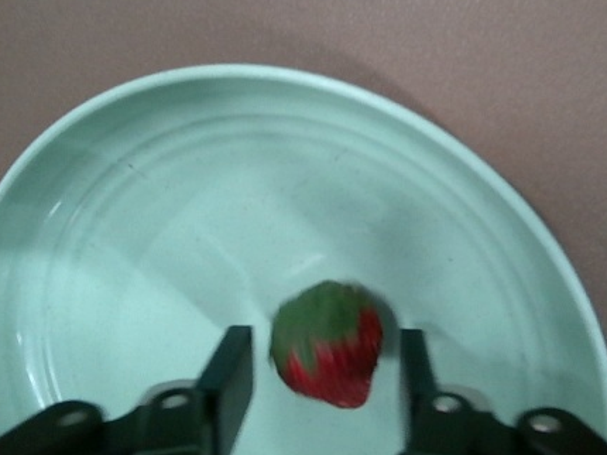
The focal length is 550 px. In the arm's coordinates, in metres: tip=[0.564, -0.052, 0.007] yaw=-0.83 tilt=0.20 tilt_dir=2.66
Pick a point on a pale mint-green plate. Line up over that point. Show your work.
Pale mint-green plate: pixel (195, 194)
Spot straight below the gripper: (324, 378)
Offset right in the image ≈ -0.041 m
Offset up in the image ≈ 0.054 m
Image right, in the arm's axes = (cos(yaw), sin(yaw)) = (cos(-0.83), sin(-0.83)) = (0.675, -0.738)
Image up, in the arm's axes = (-sin(yaw), cos(yaw)) = (0.738, 0.675)
Move = offset right × image right + offset up × image up = -0.041 × (0.675, -0.738) + 0.054 × (0.738, 0.675) = (0.012, 0.067) m
New position = tip + move = (0.564, -0.052) + (0.012, 0.067) = (0.576, 0.015) m
Length of the move = √(0.012² + 0.067²) = 0.068 m
Already lined up (within 0.02 m)? 0.068 ≥ 0.02, so no
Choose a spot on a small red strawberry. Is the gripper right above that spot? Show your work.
Small red strawberry: pixel (328, 331)
Spot straight below the gripper: (324, 378)
Offset right in the image ≈ 0.005 m
Offset up in the image ≈ 0.021 m
Image right, in the arm's axes = (cos(yaw), sin(yaw)) = (cos(-0.83), sin(-0.83)) = (0.675, -0.738)
Image up, in the arm's axes = (-sin(yaw), cos(yaw)) = (0.738, 0.675)
Move = offset right × image right + offset up × image up = 0.005 × (0.675, -0.738) + 0.021 × (0.738, 0.675) = (0.019, 0.010) m
New position = tip + move = (0.564, -0.052) + (0.019, 0.010) = (0.583, -0.042) m
Length of the move = √(0.019² + 0.010²) = 0.021 m
Lined up (within 0.02 m)? 0.021 ≥ 0.02, so no
